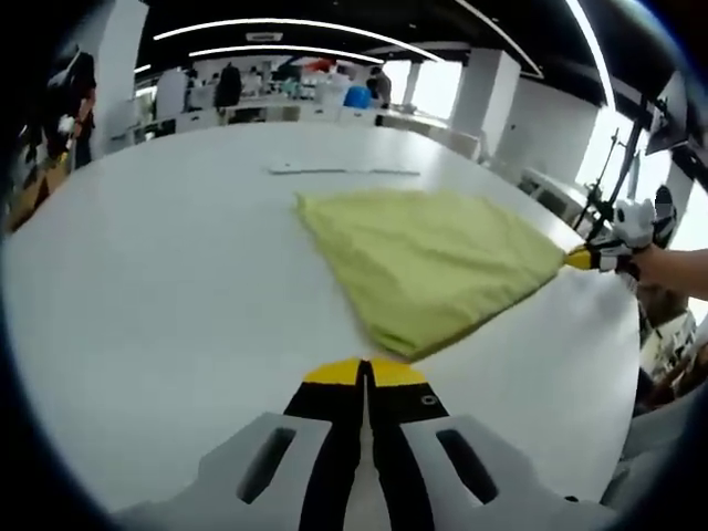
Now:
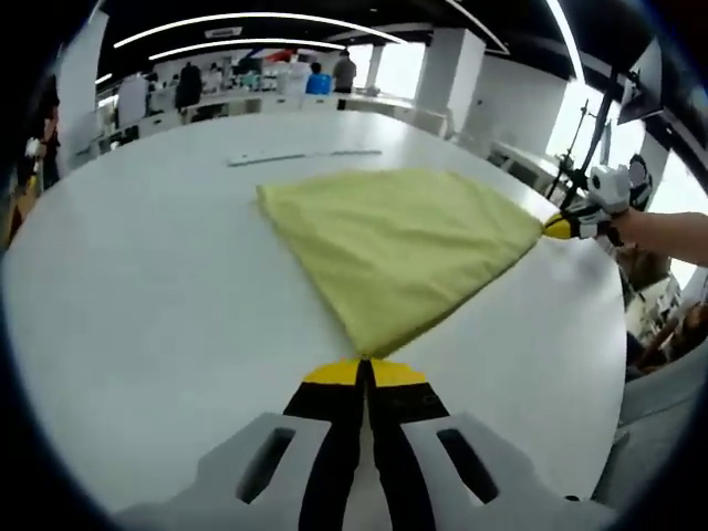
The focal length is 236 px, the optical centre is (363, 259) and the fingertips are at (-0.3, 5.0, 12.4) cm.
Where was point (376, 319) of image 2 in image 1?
[401, 331]
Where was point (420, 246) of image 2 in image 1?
[446, 266]
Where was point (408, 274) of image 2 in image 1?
[434, 292]
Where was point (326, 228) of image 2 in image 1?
[361, 242]
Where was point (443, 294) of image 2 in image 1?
[466, 315]
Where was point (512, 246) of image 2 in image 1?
[534, 273]
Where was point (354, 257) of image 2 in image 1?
[385, 271]
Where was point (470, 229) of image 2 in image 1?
[494, 254]
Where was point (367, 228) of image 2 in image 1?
[398, 245]
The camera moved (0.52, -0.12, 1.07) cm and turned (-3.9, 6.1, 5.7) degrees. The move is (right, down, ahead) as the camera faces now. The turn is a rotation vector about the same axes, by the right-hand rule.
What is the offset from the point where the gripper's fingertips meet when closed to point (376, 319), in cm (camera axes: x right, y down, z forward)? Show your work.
Match in image 1: (401, 331)
Lens distortion: small
Without the rotation = (401, 331) rotated by (3.9, -6.1, -5.7) degrees = (381, 310)
Disparity in y = 310 − 319 = -9 px, too small to triangulate
Depth ≈ 14.0 cm
Right of the camera = (x − centre x) × depth ÷ focal length = (376 − 363) × 14.0 ÷ 236 = 0.8 cm
Down from the camera = (y − centre y) × depth ÷ focal length = (319 − 259) × 14.0 ÷ 236 = 3.6 cm
From the fingertips = (right, down, depth) − fingertips = (0.8, 3.6, 14.0) − (-0.3, 5.0, 12.4) = (1.1, -1.4, 1.6) cm
Between the fingers? no
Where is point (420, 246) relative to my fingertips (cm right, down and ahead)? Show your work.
Match in image 1: (446, 266)
Lens distortion: small
Without the rotation = (446, 266) rotated by (3.9, -6.1, -5.7) degrees = (418, 243)
Disparity in y = 243 − 246 = -3 px, too small to triangulate
Depth ≈ 19.9 cm
Right of the camera = (x − centre x) × depth ÷ focal length = (420 − 363) × 19.9 ÷ 236 = 4.8 cm
Down from the camera = (y − centre y) × depth ÷ focal length = (246 − 259) × 19.9 ÷ 236 = -1.1 cm
From the fingertips = (right, down, depth) − fingertips = (4.8, -1.1, 19.9) − (-0.3, 5.0, 12.4) = (5.1, -6.1, 7.5) cm
Between the fingers? no
